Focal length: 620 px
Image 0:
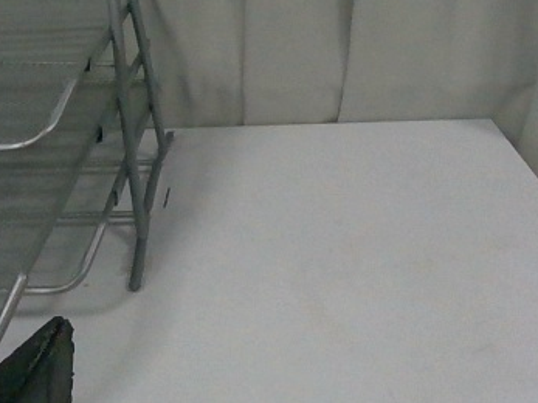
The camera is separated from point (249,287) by 510 mm.
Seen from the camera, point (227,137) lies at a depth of 733 mm.
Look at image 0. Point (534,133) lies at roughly 730 mm from the camera.
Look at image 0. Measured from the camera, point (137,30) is 577 mm away.
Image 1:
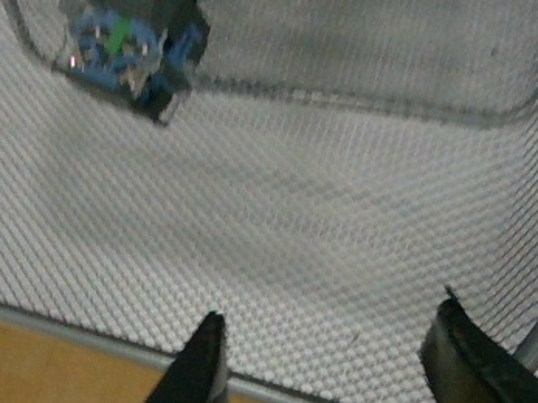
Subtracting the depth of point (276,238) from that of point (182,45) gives -86 mm.
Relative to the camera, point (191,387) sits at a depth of 80 mm.
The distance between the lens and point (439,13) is 300 mm.
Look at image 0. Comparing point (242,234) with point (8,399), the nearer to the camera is point (8,399).
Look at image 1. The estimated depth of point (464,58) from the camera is 290 mm.
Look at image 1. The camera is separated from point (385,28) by 304 mm.
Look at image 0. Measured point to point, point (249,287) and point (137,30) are 266 mm apart.
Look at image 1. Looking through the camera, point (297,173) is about 293 mm away.
